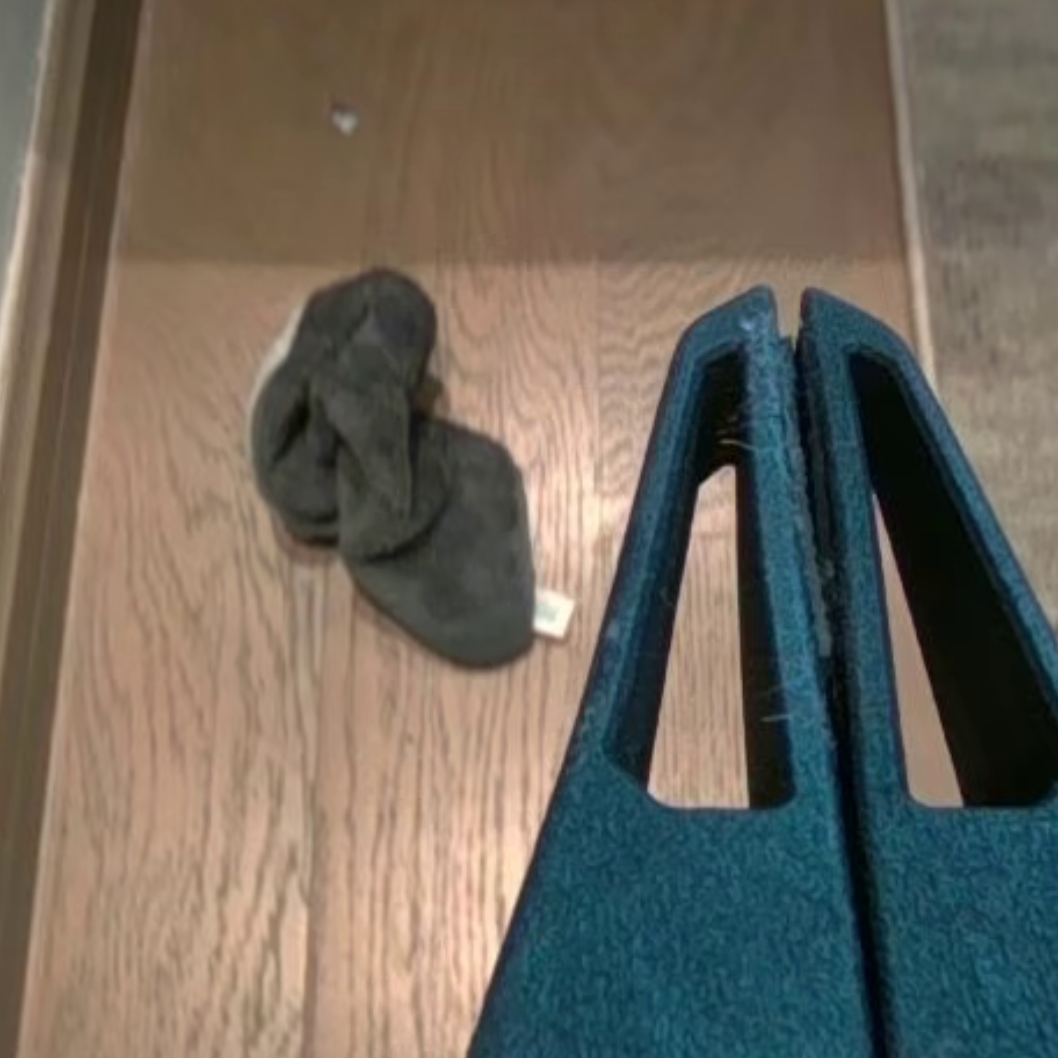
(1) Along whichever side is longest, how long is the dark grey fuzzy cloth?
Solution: Around 0.176 m, longest side.
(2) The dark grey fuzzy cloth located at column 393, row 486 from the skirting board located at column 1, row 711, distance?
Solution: Somewhere around 0.185 m.
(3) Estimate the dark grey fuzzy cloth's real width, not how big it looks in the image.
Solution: 0.097 m
